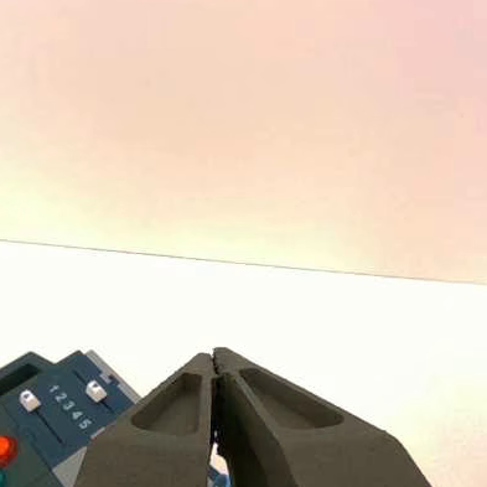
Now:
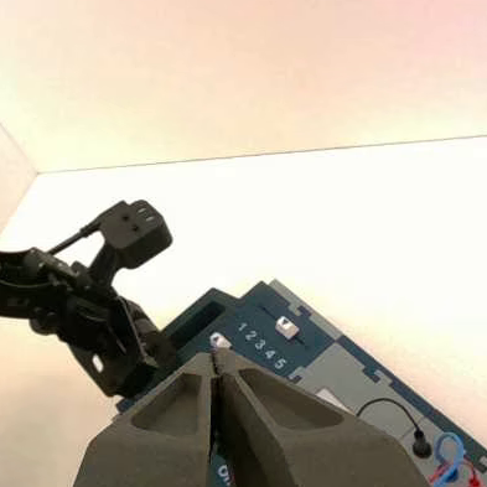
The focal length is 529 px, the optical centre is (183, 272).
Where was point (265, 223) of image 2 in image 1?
[89, 308]
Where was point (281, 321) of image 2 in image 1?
[92, 385]
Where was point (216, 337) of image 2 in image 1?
[26, 395]
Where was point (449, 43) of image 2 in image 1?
[255, 188]
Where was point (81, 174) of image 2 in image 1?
out of view
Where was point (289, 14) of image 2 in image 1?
[138, 135]
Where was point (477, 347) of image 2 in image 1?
hidden
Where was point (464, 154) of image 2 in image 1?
[259, 276]
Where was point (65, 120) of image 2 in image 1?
out of view
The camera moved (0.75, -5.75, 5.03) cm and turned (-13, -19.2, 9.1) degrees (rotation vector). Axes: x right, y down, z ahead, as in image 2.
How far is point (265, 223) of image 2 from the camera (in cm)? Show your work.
In image 1: (89, 308)
Lens distortion: small
With the camera's turn undone = (89, 308) rotated by (13, 19.2, -9.1) degrees = (265, 187)
Shift in y = 187 - 223 = -36 px
Pixels from centre = 187 - 272 = -85 px
Depth = (focal length * move down - pixels from centre * move ahead) / shift = (529 * (-5.75) - (-85) * 5.03) / (-36) = (-3041.75 - (-427.55)) / (-36) = -2614.2 / (-36) = 72.6 cm
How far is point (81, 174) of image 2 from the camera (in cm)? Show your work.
In image 1: out of view, so can't triangulate
Depth by eye ~ 99.4 cm
